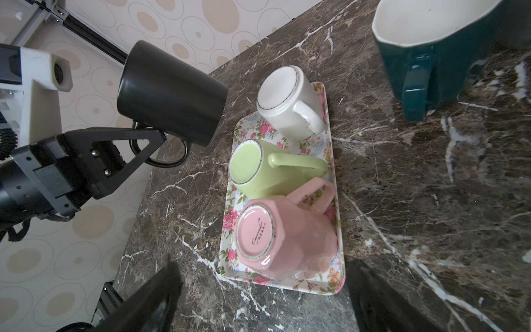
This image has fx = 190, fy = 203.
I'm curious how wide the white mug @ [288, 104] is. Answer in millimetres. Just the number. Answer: 81
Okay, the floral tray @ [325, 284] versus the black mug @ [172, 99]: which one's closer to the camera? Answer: black mug
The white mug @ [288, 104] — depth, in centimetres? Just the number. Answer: 25.1
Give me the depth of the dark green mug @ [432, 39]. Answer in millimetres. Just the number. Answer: 136
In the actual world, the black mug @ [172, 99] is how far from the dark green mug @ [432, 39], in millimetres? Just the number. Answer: 226
